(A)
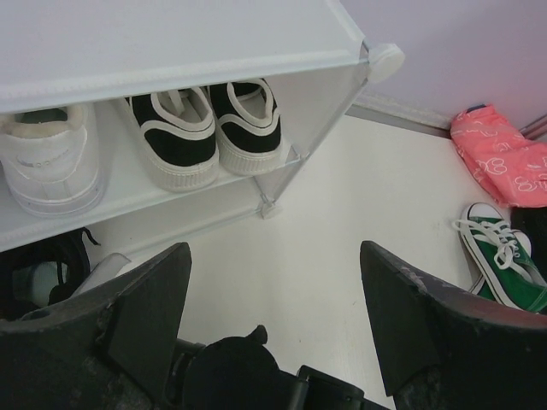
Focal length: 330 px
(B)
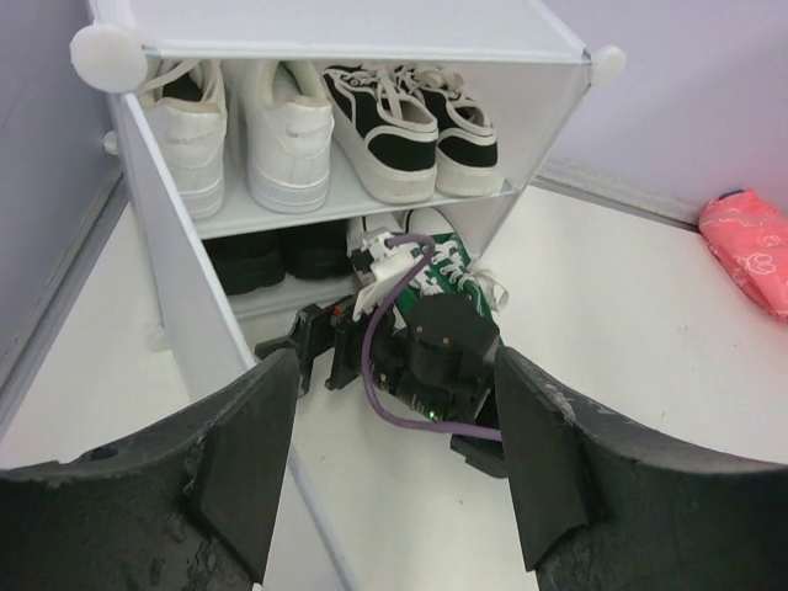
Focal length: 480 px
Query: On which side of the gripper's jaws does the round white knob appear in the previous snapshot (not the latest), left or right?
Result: Right
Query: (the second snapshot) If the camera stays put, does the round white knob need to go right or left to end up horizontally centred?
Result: Right
